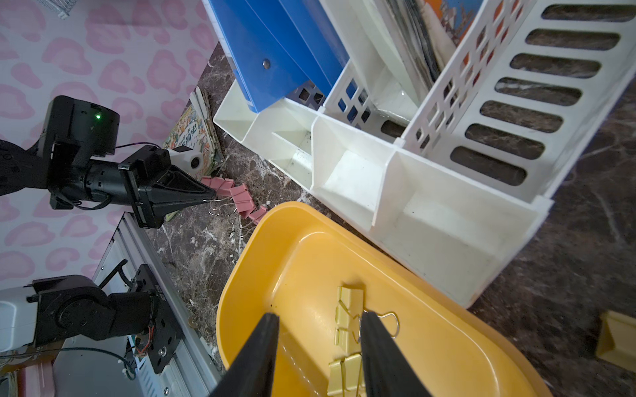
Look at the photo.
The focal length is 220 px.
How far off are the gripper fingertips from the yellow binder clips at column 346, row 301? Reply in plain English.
Measured at the fingertips, my distance to the yellow binder clips at column 346, row 301 is 13.4 cm.
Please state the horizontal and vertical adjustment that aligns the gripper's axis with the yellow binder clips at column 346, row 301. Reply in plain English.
The sideways and vertical offset from the gripper's axis to the yellow binder clips at column 346, row 301 is 3.0 cm to the right and 9.4 cm down.
